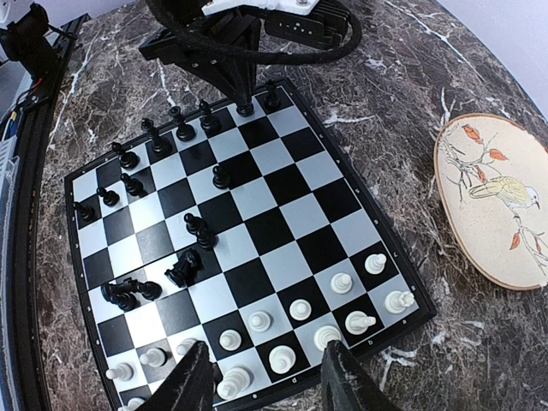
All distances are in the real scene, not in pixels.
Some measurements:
Operator: How far is the spot at pixel (128, 62) away from the spot at pixel (392, 54)? Answer in a sentence.
Robot: The distance separating the spot at pixel (128, 62) and the spot at pixel (392, 54) is roughly 38.3 centimeters.
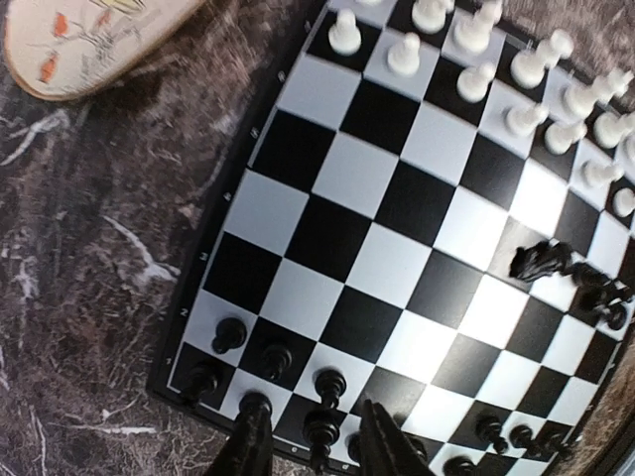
Operator: How far is the spot at pixel (314, 444) away from the spot at pixel (18, 206)? Answer in a sentence.
Robot: The distance separating the spot at pixel (314, 444) and the spot at pixel (18, 206) is roughly 25.2 centimeters.
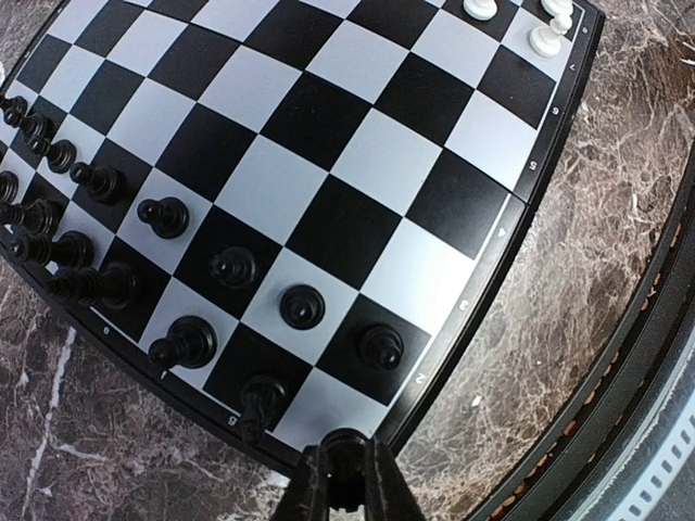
Operator: How far is the spot at pixel (269, 449) away from the spot at pixel (348, 205)? Answer in a sentence.
Robot: The distance separating the spot at pixel (269, 449) and the spot at pixel (348, 205) is roughly 9.7 centimeters.
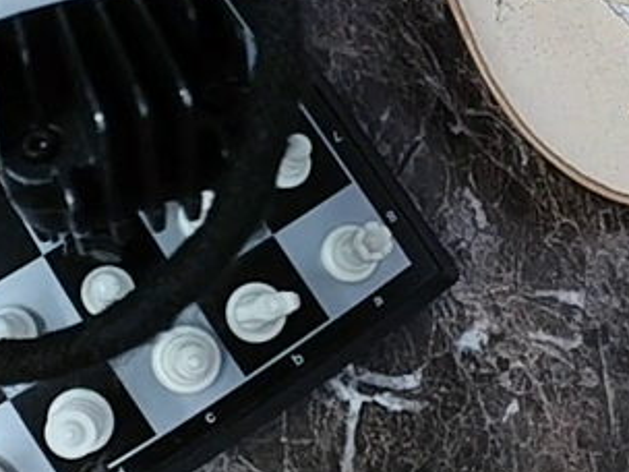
Operator: How far is the spot at pixel (342, 69) away from the spot at pixel (137, 11)? Answer in a sentence.
Robot: The distance separating the spot at pixel (342, 69) and the spot at pixel (137, 11) is roughly 17.7 centimeters.
